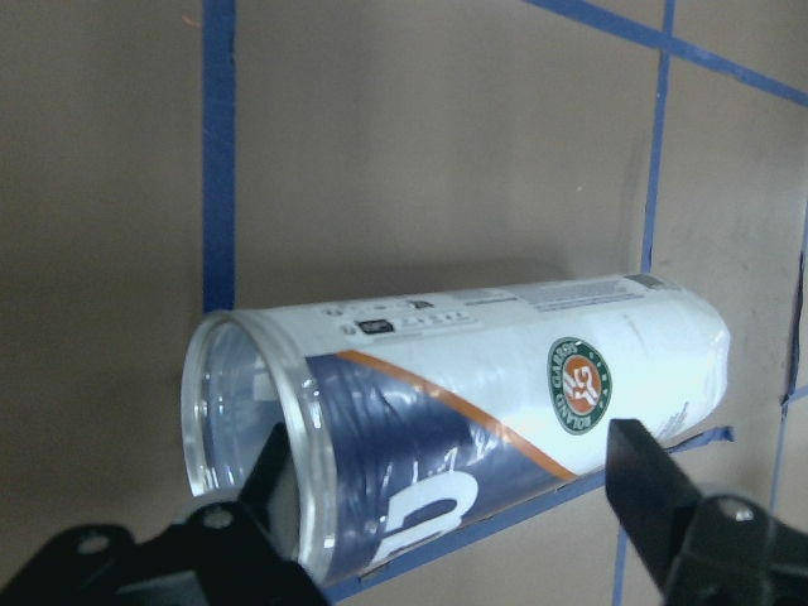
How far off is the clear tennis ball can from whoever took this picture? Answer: It's roughly 143 millimetres from the lens.
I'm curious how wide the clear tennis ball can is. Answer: My estimate is 68 millimetres.
